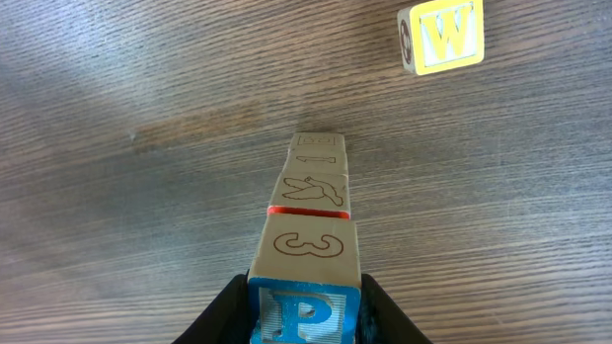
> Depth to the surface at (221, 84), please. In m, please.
It's about 0.188 m away.
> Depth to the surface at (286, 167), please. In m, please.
It's about 0.145 m away.
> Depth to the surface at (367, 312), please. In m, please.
It's about 0.076 m away.
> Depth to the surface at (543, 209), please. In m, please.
It's about 0.203 m away.
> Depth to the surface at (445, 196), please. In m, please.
It's about 0.205 m away.
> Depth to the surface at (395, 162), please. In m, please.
It's about 0.199 m away.
